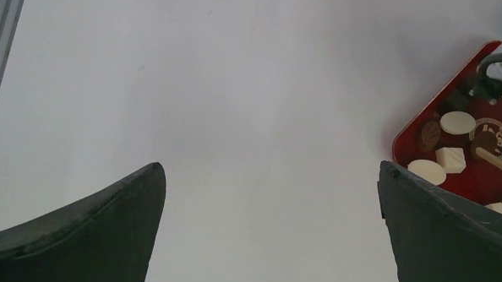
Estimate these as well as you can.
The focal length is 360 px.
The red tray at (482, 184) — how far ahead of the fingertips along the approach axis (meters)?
0.124 m
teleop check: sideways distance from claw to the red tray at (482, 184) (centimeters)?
right by 23.3 cm
